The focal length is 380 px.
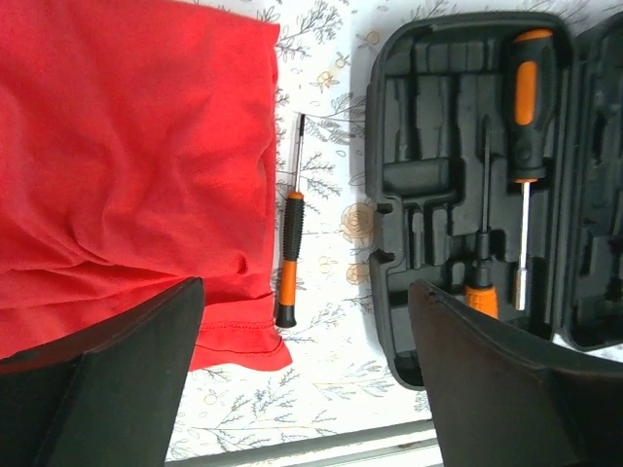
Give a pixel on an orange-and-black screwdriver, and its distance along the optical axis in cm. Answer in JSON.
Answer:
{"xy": [526, 97], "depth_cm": 24.4}

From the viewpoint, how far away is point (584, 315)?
12.93 inches

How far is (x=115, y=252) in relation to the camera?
20.8 cm

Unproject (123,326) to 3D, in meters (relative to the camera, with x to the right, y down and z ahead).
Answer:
(-0.048, 0.022, 0.094)

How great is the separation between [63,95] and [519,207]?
295 mm

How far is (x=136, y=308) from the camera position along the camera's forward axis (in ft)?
0.357

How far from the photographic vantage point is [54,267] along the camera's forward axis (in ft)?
0.700

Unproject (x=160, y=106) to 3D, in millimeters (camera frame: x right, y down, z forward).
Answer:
(-83, -72, 203)

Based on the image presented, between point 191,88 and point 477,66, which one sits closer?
point 191,88

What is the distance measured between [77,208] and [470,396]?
209mm

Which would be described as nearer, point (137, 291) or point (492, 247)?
point (137, 291)

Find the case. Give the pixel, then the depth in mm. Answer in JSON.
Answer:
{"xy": [428, 146], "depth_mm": 244}

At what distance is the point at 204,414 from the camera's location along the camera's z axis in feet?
0.921

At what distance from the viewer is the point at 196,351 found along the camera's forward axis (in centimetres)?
25.9

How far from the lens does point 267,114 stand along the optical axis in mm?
217

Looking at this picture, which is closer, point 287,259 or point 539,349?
point 539,349

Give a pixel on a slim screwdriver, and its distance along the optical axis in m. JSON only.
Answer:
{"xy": [290, 257], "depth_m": 0.255}

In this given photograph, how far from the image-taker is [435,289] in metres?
0.129

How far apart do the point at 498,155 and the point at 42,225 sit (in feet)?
0.938

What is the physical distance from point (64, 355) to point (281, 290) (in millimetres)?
189
